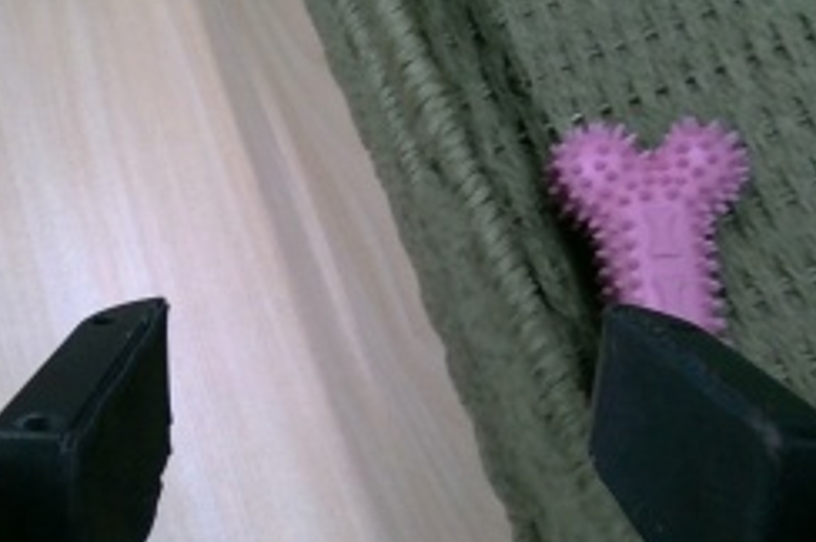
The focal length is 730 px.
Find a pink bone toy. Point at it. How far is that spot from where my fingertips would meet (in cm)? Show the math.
Where the fingertips would meet: at (367, 336), depth ≈ 11.2 cm
Pink bone toy: at (657, 222), depth ≈ 21.0 cm
Ahead = object depth − fingertip depth = 21.0 − 11.2 = 9.8 cm
Right of the fingertips ≈ 9.2 cm
Down from the fingertips ≈ -2.7 cm
Total distance = √(ahead² + right² + down²) = √(9.8² + 9.2² + (-2.7)²) = 13.7 cm
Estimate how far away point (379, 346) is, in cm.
24.9
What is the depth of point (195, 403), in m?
0.255
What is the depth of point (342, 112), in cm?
27.3
